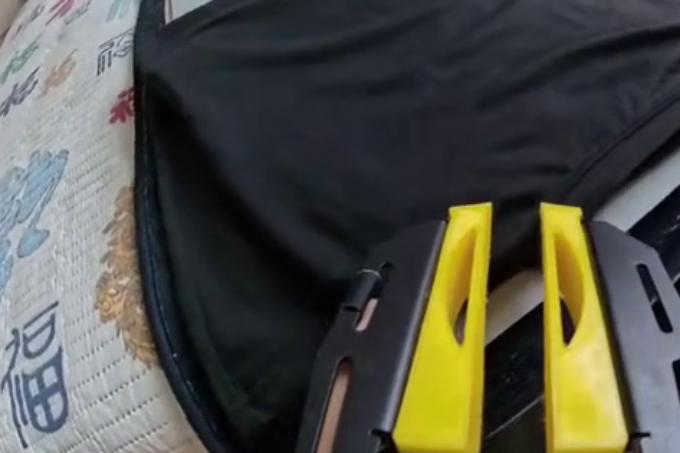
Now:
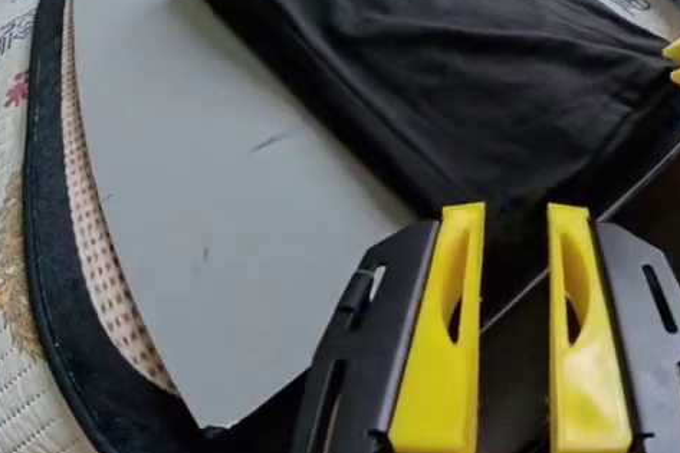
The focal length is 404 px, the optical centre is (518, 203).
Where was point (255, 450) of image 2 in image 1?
out of view
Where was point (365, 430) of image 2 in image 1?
on the gripper
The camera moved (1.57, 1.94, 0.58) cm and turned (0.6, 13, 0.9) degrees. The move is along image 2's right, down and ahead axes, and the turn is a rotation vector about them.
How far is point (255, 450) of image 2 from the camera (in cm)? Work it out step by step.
Same point in image 1: out of view, so can't triangulate
Depth by eye: about 16.6 cm
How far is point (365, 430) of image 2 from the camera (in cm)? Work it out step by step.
Same point in image 1: it moves with the camera, so can't triangulate
Depth by eye: about 6.1 cm
